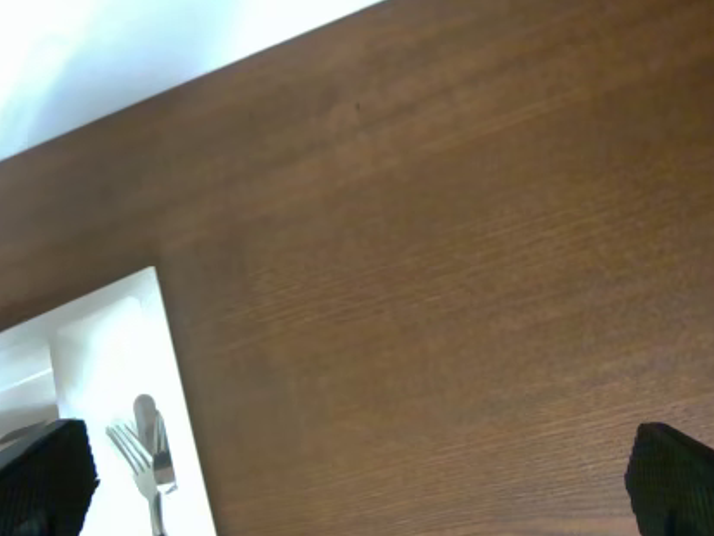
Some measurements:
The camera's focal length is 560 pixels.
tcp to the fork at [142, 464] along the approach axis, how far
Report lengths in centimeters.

approximately 22.9cm

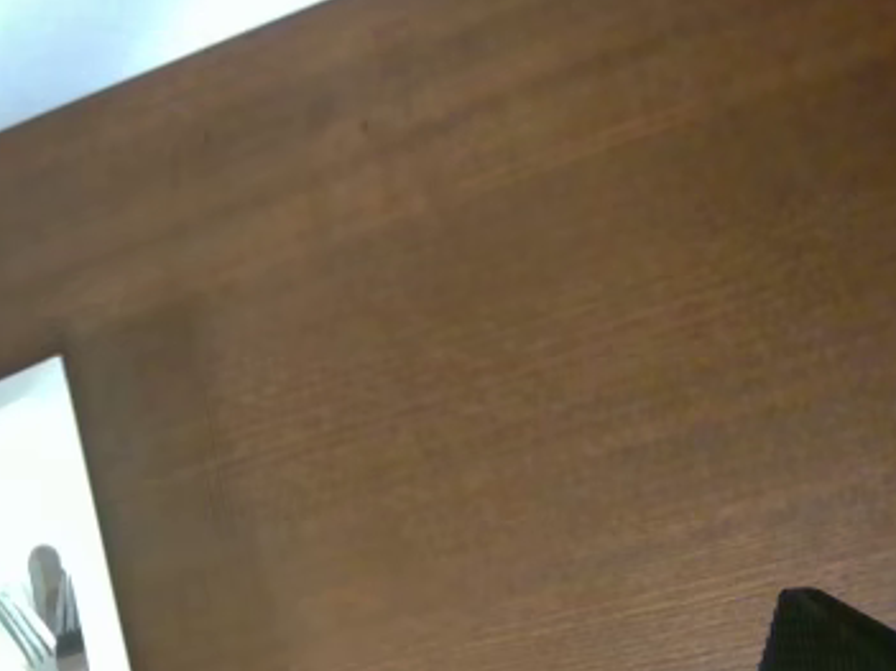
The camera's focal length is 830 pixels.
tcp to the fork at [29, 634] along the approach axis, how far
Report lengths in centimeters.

approximately 23.4cm

